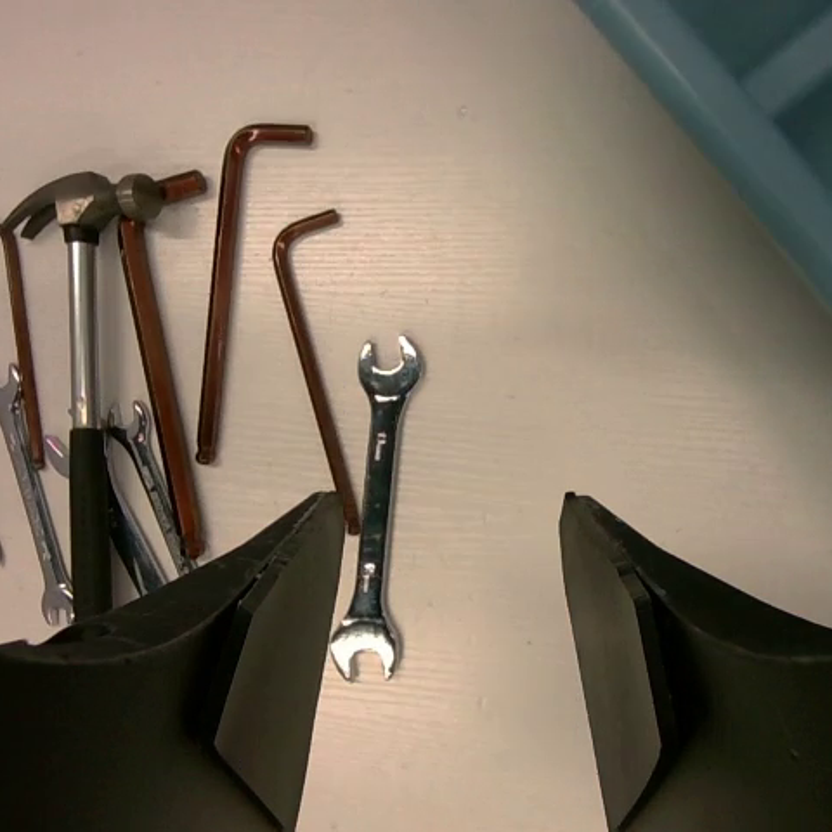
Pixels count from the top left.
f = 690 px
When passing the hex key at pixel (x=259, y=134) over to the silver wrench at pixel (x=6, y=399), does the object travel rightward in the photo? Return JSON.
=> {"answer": "no"}
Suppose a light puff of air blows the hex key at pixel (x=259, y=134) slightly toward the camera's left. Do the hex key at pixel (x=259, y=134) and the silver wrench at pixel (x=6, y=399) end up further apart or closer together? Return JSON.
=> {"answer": "closer together"}
